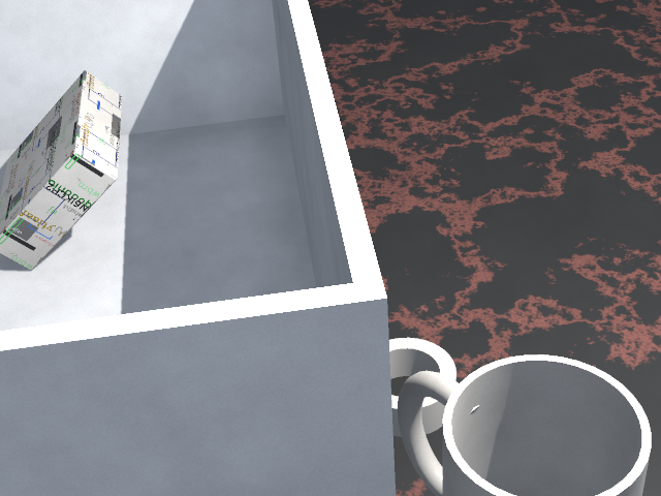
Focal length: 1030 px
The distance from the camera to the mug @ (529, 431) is 40.2cm.
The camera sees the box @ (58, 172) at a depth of 55.5cm.
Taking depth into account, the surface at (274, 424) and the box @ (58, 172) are 27.8cm apart.
